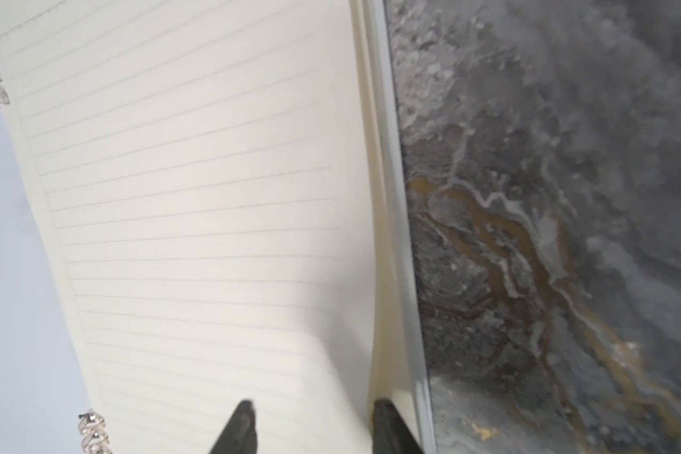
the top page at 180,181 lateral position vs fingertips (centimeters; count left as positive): +5.1
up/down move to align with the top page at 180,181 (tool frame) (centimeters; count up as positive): +4.1
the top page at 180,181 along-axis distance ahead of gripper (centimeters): 6.0
